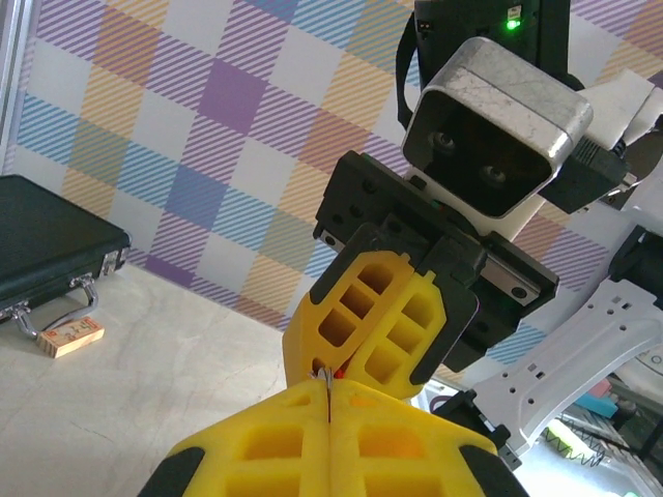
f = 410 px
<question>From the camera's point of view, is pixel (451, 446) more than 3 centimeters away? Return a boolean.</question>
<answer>True</answer>
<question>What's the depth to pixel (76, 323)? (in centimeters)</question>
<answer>Its depth is about 46.0 centimeters.</answer>
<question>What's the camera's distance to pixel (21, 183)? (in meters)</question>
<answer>Maybe 0.575 meters.</answer>
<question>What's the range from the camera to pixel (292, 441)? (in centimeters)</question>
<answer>Close to 7.2 centimeters.</answer>
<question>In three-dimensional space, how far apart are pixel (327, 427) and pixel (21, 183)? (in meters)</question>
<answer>0.679 meters</answer>
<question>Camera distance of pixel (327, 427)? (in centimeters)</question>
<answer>I'd estimate 7.0 centimeters.</answer>
